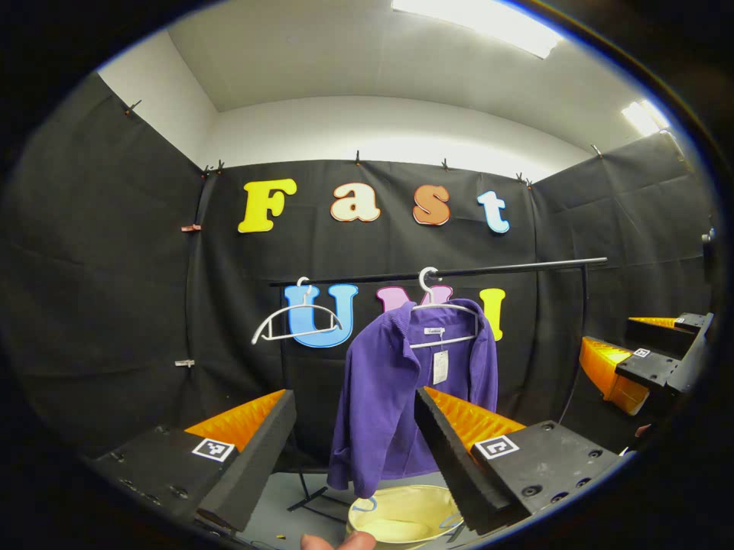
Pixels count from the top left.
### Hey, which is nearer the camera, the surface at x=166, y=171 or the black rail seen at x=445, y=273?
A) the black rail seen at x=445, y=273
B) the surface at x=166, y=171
A) the black rail seen at x=445, y=273

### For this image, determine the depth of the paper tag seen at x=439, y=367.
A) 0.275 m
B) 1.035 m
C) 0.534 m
C) 0.534 m

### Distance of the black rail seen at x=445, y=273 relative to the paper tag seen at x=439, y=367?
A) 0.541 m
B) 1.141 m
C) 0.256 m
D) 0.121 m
C) 0.256 m

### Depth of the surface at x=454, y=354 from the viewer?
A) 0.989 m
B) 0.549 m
B) 0.549 m

